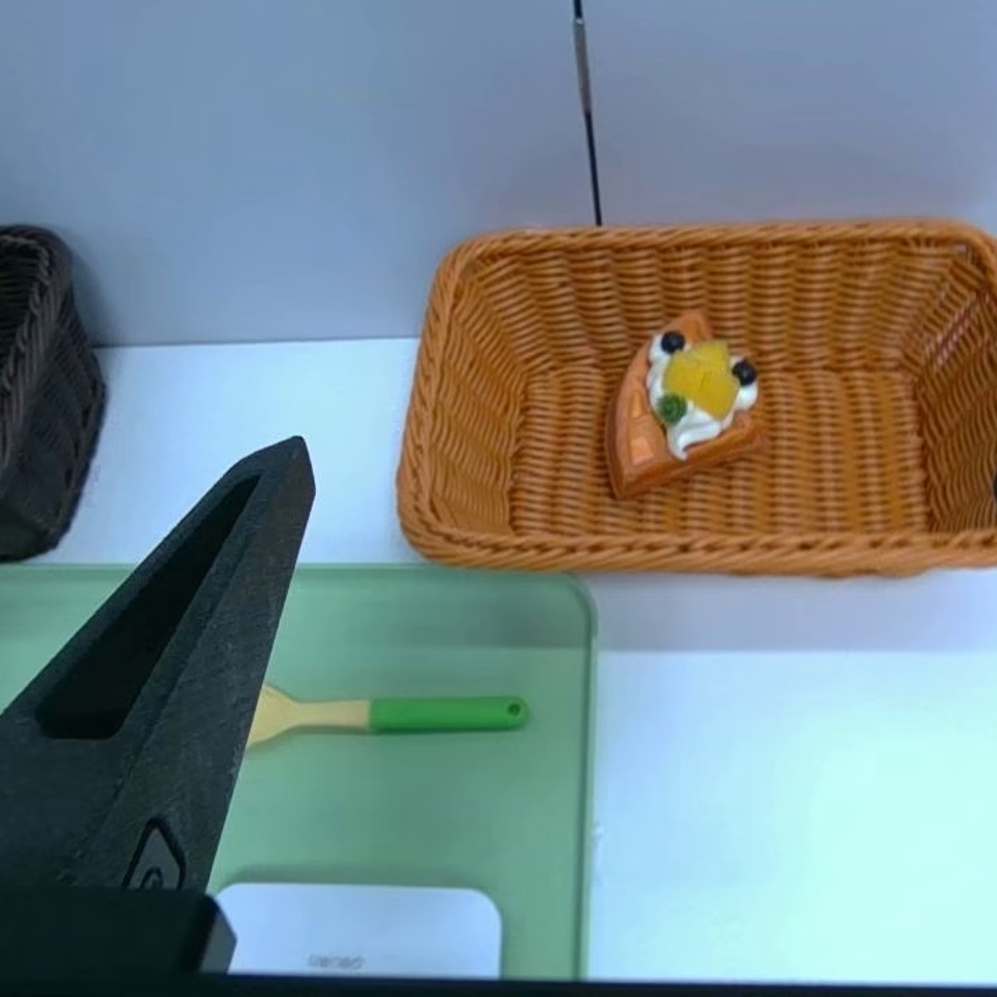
If claim one is that the orange basket seen at 871,309 is narrower than the fruit pastry and claim two is that the orange basket seen at 871,309 is wider than the fruit pastry, which is accurate, claim two or claim one? -> claim two
Suppose you set the orange basket seen at 871,309 and the fruit pastry one over the other. Which one could be fully concealed beneath the other, the fruit pastry or the orange basket seen at 871,309? -> the fruit pastry
